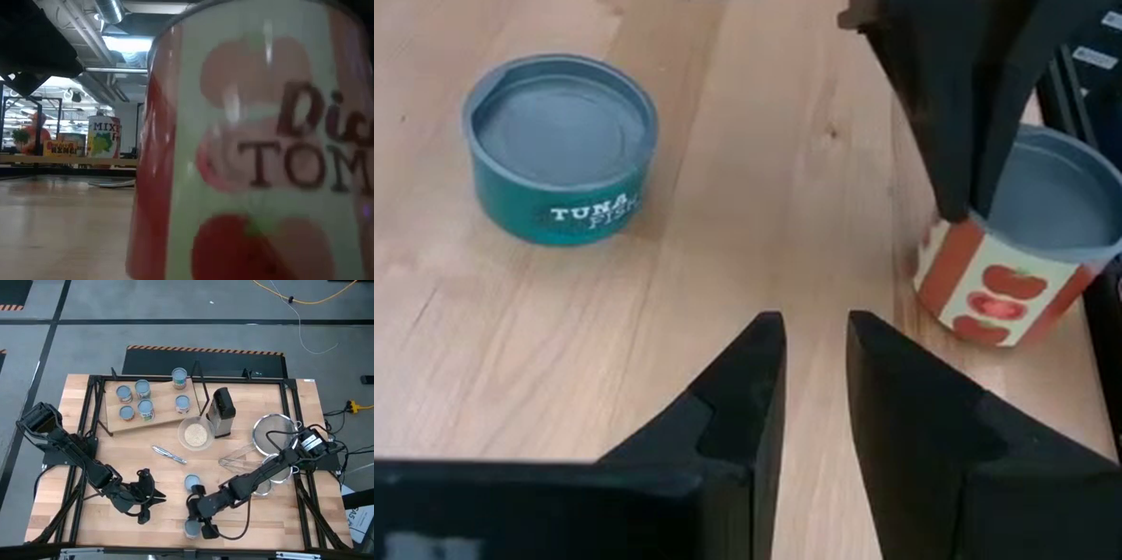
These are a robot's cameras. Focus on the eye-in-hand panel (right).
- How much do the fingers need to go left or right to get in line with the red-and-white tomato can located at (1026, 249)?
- right by 7.7 centimeters
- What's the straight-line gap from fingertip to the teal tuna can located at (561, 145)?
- 13.7 centimeters
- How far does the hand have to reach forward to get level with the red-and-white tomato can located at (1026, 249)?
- 8.7 centimeters
